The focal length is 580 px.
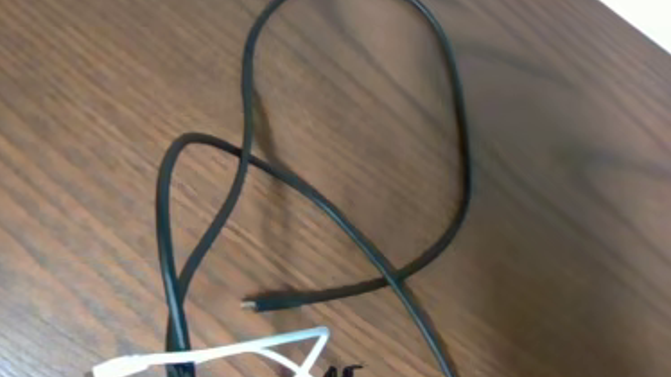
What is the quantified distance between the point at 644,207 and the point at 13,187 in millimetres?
365

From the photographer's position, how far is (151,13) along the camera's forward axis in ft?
1.037

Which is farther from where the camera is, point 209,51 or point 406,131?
point 406,131

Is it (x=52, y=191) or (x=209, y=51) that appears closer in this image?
(x=52, y=191)

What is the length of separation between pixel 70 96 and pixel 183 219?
0.288 feet

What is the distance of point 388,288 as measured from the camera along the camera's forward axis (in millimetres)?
321

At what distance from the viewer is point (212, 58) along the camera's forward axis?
0.320 m

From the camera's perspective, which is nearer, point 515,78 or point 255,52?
point 255,52

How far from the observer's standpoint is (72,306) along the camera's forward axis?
0.271 m

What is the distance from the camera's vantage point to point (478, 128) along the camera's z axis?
14.12 inches

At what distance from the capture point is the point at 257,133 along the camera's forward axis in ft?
1.045

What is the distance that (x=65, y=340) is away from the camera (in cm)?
26.6

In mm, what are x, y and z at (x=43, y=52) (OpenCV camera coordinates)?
(-153, -71, 294)

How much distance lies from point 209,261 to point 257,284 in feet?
0.092

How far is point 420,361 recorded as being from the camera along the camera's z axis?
1.040 feet

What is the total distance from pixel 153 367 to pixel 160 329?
0.019 meters

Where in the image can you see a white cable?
[235, 352]

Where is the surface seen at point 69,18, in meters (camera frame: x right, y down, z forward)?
(-0.142, -0.091, 0.302)
